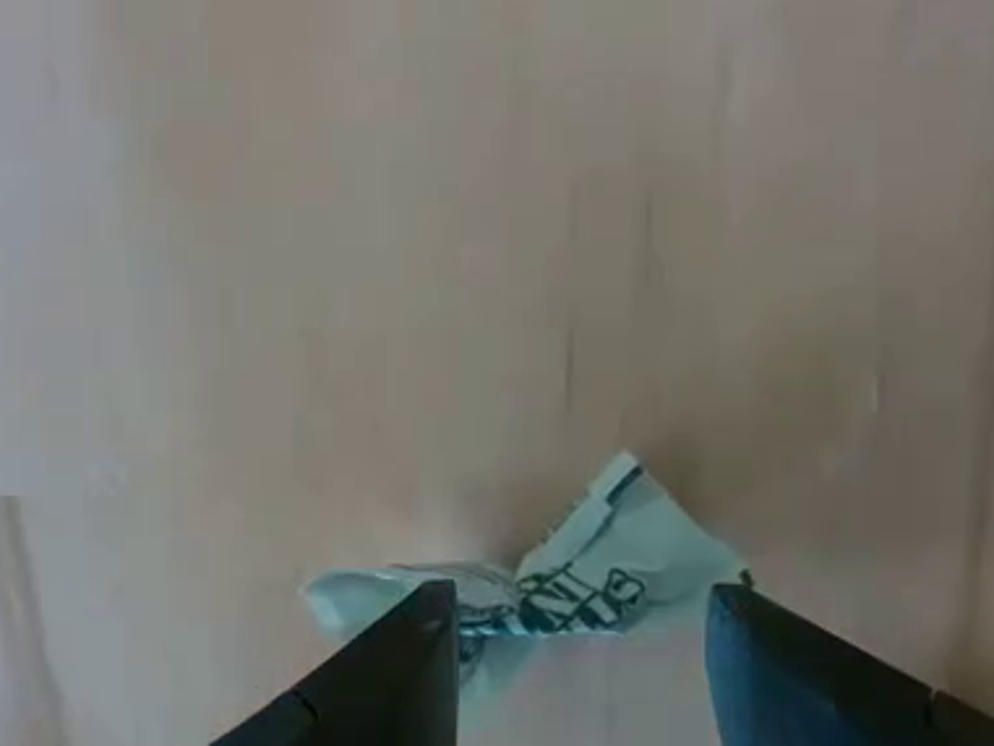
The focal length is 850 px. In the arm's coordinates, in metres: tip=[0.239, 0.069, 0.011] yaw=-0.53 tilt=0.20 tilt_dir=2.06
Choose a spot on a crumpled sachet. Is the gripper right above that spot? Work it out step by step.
Crumpled sachet: at (564, 575)
Spot straight below the gripper: (588, 607)
Offset right in the picture ≈ -0.003 m
Offset up in the picture ≈ 0.004 m
Picture right, in the arm's axes = (cos(yaw), sin(yaw)) = (cos(-0.53), sin(-0.53)) = (0.863, -0.506)
Picture up, in the arm's axes = (-sin(yaw), cos(yaw)) = (0.506, 0.863)
Move = offset right · picture right + offset up · picture up = -0.003 · (0.863, -0.506) + 0.004 · (0.506, 0.863) = (-0.001, 0.005) m
New position = tip + move = (0.239, 0.069) + (-0.001, 0.005) = (0.238, 0.074) m
Distance to move = √((-0.001)² + 0.005²) = 0.005 m
Lined up (within 0.02 m)? 0.005 < 0.02, so yes
